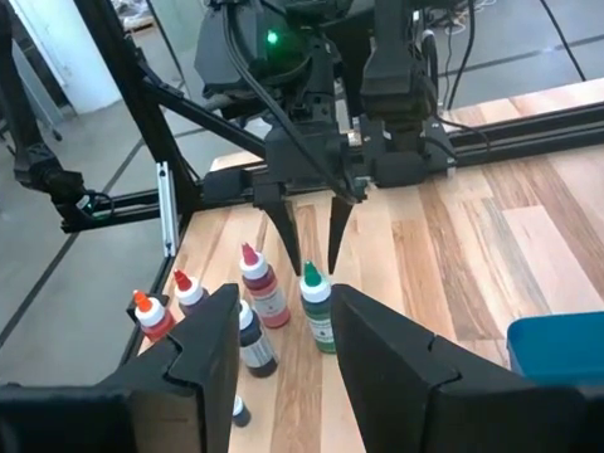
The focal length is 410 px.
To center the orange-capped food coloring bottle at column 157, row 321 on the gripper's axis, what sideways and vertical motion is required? 10.3 cm left, then 18.3 cm down.
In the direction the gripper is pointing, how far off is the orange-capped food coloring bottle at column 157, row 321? About 26.7 cm.
